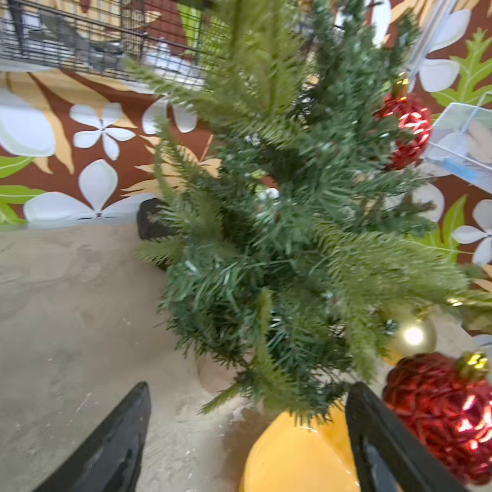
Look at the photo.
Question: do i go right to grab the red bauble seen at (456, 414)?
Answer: yes

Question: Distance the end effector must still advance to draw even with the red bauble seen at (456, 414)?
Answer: 1.8 centimeters

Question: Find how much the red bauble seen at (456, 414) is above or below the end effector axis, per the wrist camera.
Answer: down: 3.6 centimeters

